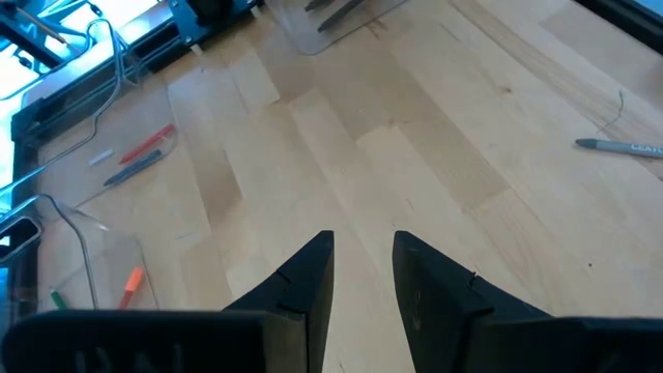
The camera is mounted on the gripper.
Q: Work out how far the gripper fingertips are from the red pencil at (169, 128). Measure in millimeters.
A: ~437 mm.
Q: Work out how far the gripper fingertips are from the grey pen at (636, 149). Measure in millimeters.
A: ~303 mm.
